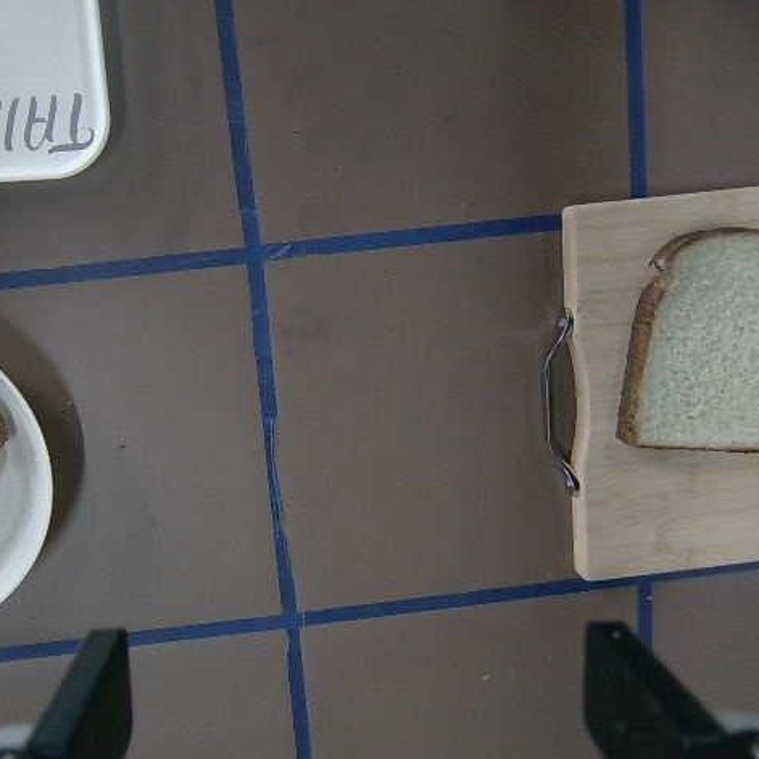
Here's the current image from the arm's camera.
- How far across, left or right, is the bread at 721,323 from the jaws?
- right 24.1 centimetres
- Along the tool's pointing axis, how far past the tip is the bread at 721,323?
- 29.7 centimetres
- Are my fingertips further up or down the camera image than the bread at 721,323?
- down
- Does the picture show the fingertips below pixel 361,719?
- no
